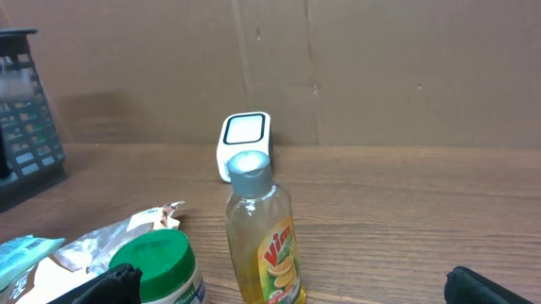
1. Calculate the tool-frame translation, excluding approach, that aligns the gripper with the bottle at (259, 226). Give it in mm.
In the end effector's frame, pointing the fingers straight at the bottle at (259, 226) calls for a shift of 30 mm to the left and 60 mm down.
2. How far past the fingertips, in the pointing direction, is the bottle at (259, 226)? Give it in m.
Only counting the approach direction, the bottle at (259, 226) is forward of the fingertip plane by 0.115 m.
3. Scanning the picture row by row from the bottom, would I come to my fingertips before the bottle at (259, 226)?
Yes.
